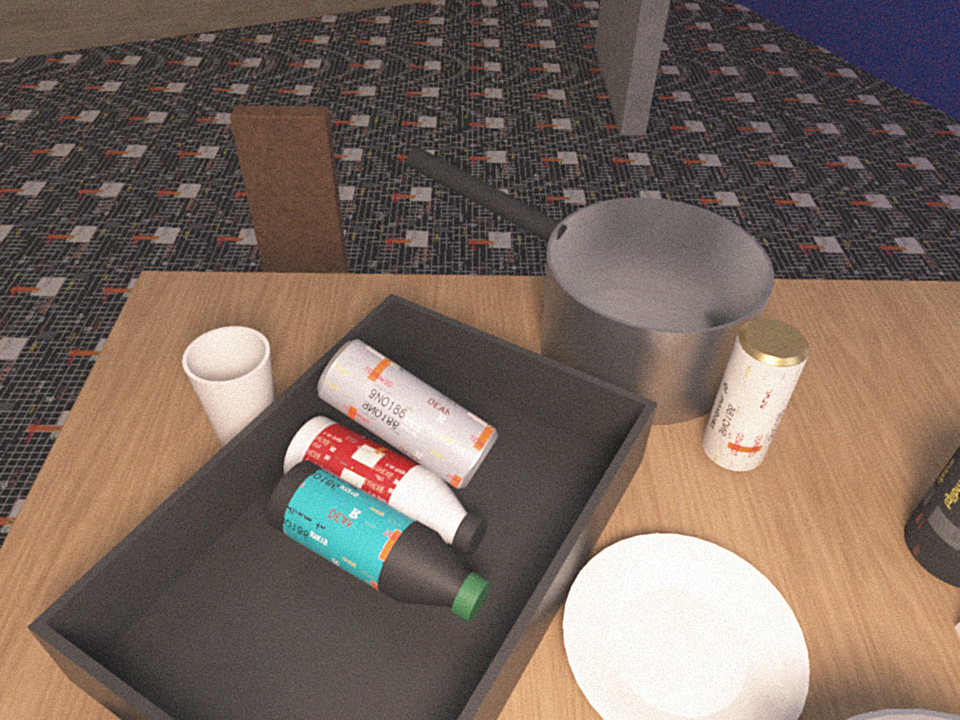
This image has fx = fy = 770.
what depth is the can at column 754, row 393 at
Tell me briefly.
23.3 inches.
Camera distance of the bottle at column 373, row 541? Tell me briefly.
The bottle at column 373, row 541 sits about 20.2 inches away.
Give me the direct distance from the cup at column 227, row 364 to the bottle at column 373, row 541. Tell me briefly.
Around 8.7 inches, point to point.
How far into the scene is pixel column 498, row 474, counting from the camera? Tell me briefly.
Roughly 25.5 inches.
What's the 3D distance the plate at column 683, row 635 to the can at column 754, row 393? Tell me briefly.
Best guess: 7.4 inches.
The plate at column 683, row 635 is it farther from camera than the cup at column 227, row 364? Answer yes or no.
no
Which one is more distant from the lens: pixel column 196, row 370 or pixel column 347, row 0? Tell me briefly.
It's pixel column 347, row 0.
